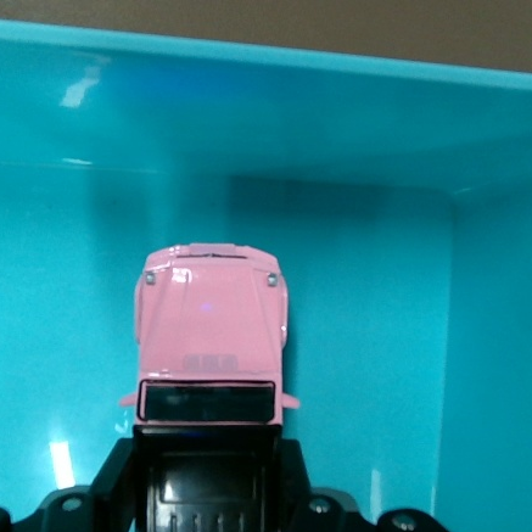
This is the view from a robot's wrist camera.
the pink jeep toy at (210, 298) how wide
Answer in mm. Digits only.

51

What's the depth to the pink jeep toy at (210, 298), in mm? Digits only.

164

